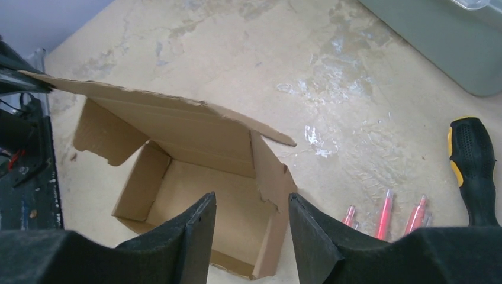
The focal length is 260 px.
Compared with panning right, does panning the camera left carry more or less chance of the yellow-black screwdriver located at 469,142 blocking the middle of the view?
Options: less | more
less
To spot the yellow-black screwdriver located at 469,142 near the end of an edge-to-edge sweep of the photo, should the sweep begin at the right or left edge?
Options: left | right
left
